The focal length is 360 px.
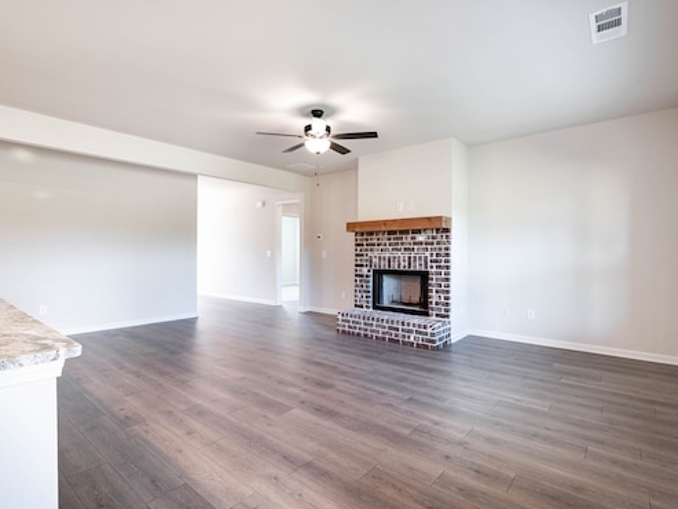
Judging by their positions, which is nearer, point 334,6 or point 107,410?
point 334,6

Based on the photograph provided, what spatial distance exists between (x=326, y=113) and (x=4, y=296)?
4.58m

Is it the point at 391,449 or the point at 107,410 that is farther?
the point at 107,410

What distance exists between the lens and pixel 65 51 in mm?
2739

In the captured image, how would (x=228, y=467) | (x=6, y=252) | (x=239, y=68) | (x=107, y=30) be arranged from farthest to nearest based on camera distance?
(x=6, y=252)
(x=239, y=68)
(x=107, y=30)
(x=228, y=467)

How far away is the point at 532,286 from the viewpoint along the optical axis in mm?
4520

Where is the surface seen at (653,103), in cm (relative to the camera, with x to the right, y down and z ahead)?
(319, -152, 353)

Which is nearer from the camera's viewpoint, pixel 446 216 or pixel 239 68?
pixel 239 68

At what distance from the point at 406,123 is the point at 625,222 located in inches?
105

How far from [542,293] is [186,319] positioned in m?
5.52

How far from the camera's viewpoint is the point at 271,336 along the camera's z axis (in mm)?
5062

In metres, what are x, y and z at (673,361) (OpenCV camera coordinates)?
(3.48, 1.11, 3.66)

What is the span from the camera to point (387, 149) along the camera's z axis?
5197 millimetres

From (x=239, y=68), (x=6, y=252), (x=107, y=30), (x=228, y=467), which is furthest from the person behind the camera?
(x=6, y=252)

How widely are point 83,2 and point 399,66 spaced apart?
215 centimetres

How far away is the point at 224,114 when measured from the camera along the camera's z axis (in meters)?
3.92

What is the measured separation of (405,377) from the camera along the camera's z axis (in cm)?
341

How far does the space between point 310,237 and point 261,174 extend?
1620mm

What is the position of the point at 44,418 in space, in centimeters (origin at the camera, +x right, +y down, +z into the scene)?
(-93, 52, 117)

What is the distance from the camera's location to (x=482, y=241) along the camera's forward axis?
195 inches

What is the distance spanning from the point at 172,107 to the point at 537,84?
11.7ft

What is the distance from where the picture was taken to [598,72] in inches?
115

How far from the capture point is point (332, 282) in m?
6.89
